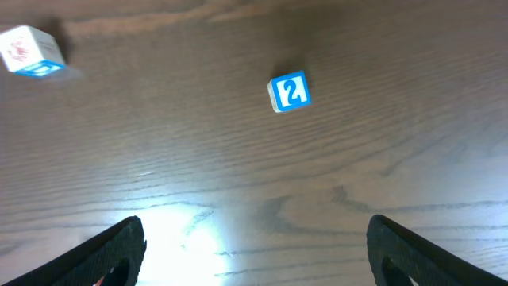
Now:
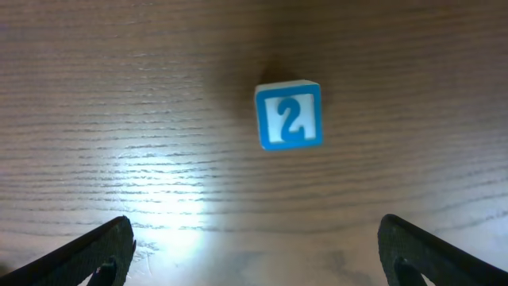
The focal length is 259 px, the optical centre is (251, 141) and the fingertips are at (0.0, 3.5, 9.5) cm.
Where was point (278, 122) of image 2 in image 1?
[285, 95]
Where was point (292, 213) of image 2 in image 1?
[303, 162]
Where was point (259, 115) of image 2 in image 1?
[274, 92]
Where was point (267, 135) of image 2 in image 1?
[280, 103]
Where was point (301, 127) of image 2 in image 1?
[298, 95]
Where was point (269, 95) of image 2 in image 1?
[278, 80]
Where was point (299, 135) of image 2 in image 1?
[298, 100]
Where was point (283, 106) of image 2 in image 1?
[287, 85]
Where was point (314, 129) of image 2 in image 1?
[305, 96]
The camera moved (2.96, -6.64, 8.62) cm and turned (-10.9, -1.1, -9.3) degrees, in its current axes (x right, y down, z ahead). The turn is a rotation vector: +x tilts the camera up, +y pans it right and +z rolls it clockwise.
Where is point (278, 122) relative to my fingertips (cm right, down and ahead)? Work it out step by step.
Same point in image 1: (285, 95)
Lens distortion: small
Corrected for the turn = (285, 95) rotated by (10.9, 1.1, 9.3) degrees = (304, 49)
Parallax in y = 49 − 122 = -73 px
Pixels from centre = 49 − 141 = -92 px
Depth = (focal length × move down − pixels from centre × move ahead) ÷ parallax = (259 × (-6.64) − (-92) × 8.62) ÷ (-73) = (-1719.76 − (-793.04)) ÷ (-73) = -926.72 ÷ (-73) = 12.7 cm
Right of the camera = (x − centre x) × depth ÷ focal length = (278 − 251) × 12.7 ÷ 259 = 1.3 cm
Down from the camera = (y − centre y) × depth ÷ focal length = (122 − 141) × 12.7 ÷ 259 = -0.9 cm
From the fingertips = (right, down, depth) − fingertips = (1.3, -0.9, 12.7) − (0.0, 3.5, 9.5) = (1.3, -4.4, 3.2) cm
Between the fingers? no
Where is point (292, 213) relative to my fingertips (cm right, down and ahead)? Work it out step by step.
Same point in image 1: (303, 162)
Lens distortion: small
Corrected for the turn = (303, 162) rotated by (10.9, 1.1, 9.3) degrees = (308, 121)
Parallax in y = 121 − 213 = -92 px
Pixels from centre = 121 − 141 = -20 px
Depth = (focal length × move down − pixels from centre × move ahead) ÷ parallax = (259 × (-6.64) − (-20) × 8.62) ÷ (-92) = (-1719.76 − (-172.4)) ÷ (-92) = -1547.36 ÷ (-92) = 16.8 cm
Right of the camera = (x − centre x) × depth ÷ focal length = (292 − 251) × 16.8 ÷ 259 = 2.7 cm
Down from the camera = (y − centre y) × depth ÷ focal length = (213 − 141) × 16.8 ÷ 259 = 4.7 cm
From the fingertips = (right, down, depth) − fingertips = (2.7, 4.7, 16.8) − (0.0, 3.5, 9.5) = (2.7, 1.2, 7.3) cm
Between the fingers? no
